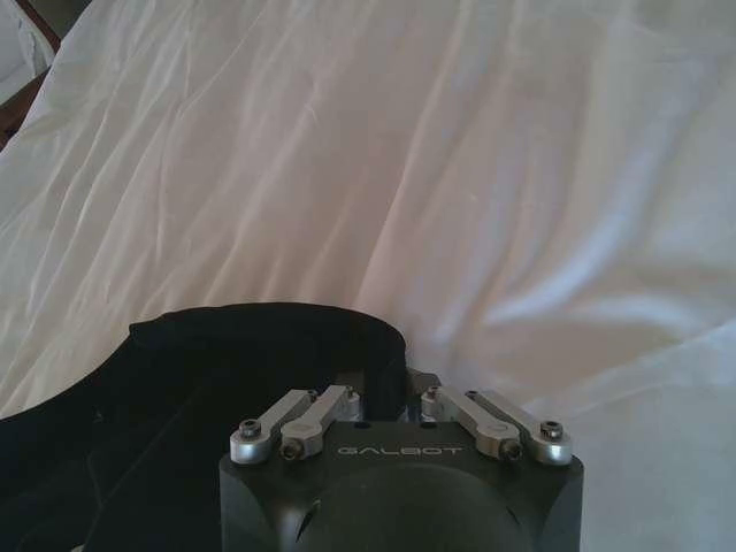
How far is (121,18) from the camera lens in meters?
0.982

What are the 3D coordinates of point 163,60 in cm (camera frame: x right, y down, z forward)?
(-29.0, -31.9, 64.8)

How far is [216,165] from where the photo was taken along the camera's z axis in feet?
1.396

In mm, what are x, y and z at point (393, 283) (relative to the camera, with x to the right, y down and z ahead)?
(18, 2, 271)

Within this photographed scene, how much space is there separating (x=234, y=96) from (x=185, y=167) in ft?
0.336

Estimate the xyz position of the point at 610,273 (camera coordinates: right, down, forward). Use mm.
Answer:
(117, -3, 213)

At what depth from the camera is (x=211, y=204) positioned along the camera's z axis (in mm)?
398

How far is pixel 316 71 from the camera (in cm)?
42.3

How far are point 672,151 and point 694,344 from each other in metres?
0.101

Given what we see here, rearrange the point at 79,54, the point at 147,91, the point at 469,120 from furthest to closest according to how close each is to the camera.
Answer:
the point at 79,54, the point at 147,91, the point at 469,120

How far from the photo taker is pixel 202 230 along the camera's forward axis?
1.257 feet

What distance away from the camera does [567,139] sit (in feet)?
0.859

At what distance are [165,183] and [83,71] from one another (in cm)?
71.7

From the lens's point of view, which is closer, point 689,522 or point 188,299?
point 689,522

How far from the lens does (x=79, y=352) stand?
0.382 metres

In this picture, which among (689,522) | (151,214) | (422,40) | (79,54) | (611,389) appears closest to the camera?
(689,522)

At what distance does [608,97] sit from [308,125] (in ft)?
0.748

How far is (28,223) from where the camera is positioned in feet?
1.933

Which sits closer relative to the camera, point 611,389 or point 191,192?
point 611,389

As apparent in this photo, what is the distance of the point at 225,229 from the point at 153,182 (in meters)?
0.144

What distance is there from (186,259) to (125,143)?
284mm

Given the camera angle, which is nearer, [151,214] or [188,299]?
[188,299]

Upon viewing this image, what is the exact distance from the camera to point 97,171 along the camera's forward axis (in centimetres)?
56.7
